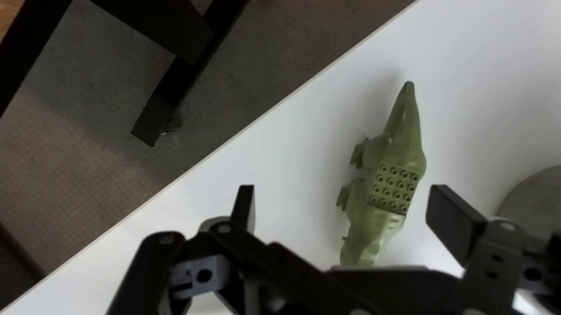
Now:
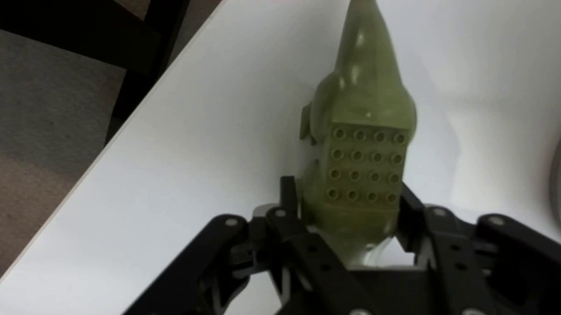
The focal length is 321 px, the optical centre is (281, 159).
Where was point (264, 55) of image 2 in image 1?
[341, 108]
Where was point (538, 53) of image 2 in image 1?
[506, 145]
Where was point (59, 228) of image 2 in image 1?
[183, 185]
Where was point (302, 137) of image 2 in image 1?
[351, 162]
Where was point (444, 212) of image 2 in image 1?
on the gripper
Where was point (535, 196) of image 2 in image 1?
hidden
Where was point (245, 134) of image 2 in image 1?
[316, 153]
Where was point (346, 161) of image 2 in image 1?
[384, 185]
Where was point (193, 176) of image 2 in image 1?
[277, 171]
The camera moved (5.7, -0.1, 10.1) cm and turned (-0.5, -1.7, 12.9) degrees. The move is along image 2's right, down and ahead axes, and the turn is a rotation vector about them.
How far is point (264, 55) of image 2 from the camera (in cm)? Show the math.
In image 1: (341, 108)
Lens distortion: small
Corrected for the turn = (341, 108) rotated by (0.5, 1.7, -12.9) degrees = (338, 92)
Parallax in x = 338 − 264 = 74 px
Pixels from centre = 338 − 281 = 57 px
Depth = (focal length × move right − pixels from centre × move ahead) / parallax = (321 × 5.7 − 57 × 10.1) / 74 = (1829.7 − 575.7) / 74 = 1254 / 74 = 16.9 cm
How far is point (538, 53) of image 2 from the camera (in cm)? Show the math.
In image 1: (506, 145)
Lens distortion: small
Corrected for the turn = (506, 145) rotated by (0.5, 1.7, -12.9) degrees = (511, 90)
Parallax in y = 90 − 53 = 37 px
Pixels from centre = 90 − 159 = -69 px
Depth = (focal length × move down − pixels from centre × move ahead) / parallax = (321 × (-0.1) − (-69) × 10.1) / 37 = (-32.1 − (-696.9)) / 37 = 664.8 / 37 = 18.0 cm
